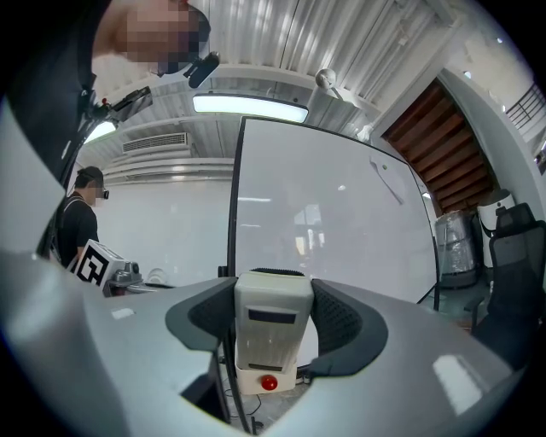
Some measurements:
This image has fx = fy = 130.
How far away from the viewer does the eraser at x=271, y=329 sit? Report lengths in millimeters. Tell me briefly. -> The eraser at x=271, y=329 sits 77 mm from the camera.
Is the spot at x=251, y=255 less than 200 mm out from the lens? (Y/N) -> N
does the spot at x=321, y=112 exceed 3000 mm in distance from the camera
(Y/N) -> N
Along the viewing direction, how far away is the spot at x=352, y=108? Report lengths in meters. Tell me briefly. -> The estimated depth of the spot at x=352, y=108 from the camera is 1.350 m.
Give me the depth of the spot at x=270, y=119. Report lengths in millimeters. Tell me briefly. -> The depth of the spot at x=270, y=119 is 493 mm.
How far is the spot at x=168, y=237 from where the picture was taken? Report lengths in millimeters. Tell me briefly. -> Along the camera's viewing axis, the spot at x=168, y=237 is 1798 mm out.
